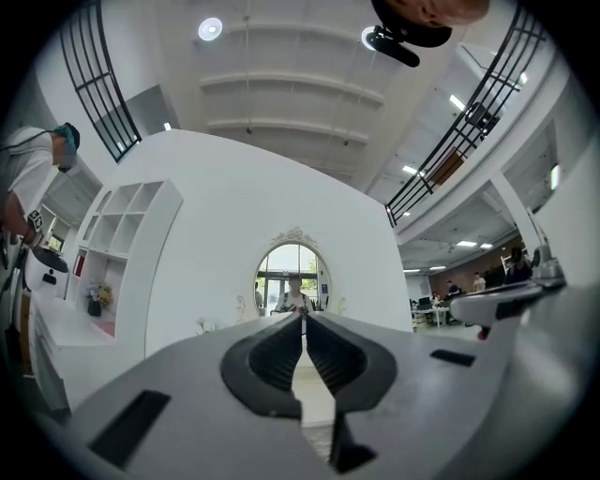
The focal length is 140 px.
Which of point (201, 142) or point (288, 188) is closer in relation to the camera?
point (288, 188)

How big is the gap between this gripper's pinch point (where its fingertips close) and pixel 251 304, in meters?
0.719

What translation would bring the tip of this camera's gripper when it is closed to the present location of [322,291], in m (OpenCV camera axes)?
(0.122, 0.254, 0.723)

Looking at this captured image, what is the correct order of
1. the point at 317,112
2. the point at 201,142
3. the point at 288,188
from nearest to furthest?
the point at 288,188 → the point at 201,142 → the point at 317,112

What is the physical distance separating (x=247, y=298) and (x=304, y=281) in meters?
0.349

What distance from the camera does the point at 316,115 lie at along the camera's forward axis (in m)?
3.494

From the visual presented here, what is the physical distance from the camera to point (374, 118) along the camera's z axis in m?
3.352

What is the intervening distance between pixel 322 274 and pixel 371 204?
879mm

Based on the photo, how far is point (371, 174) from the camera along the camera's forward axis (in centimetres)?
434.8

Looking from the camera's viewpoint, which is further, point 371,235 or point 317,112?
point 317,112

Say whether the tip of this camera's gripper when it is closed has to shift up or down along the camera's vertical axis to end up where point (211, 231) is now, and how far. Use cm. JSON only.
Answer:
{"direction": "up", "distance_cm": 12.4}

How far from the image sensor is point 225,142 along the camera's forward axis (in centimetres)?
145.2

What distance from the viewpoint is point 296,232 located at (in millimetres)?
910

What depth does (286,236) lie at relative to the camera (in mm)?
896

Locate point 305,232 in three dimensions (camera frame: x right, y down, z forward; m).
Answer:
(0.022, -0.053, 0.918)

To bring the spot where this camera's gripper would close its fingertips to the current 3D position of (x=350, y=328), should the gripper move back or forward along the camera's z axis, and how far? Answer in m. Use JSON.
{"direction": "back", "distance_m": 0.037}

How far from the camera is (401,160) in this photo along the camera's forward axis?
4.199 metres

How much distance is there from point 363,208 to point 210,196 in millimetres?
1345

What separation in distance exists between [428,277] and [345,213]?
791.2 centimetres

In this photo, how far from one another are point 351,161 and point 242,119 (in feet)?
13.576

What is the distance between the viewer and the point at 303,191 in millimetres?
1178

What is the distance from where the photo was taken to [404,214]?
302.3 centimetres

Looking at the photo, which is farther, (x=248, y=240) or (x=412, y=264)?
(x=412, y=264)

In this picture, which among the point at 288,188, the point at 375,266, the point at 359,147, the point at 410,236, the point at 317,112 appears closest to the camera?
the point at 375,266

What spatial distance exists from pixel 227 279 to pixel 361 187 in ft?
18.023

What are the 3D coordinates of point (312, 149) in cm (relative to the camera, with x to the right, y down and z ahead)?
(38.3, -324.2, 447.4)

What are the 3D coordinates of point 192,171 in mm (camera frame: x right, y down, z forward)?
(-1140, -733, 1170)
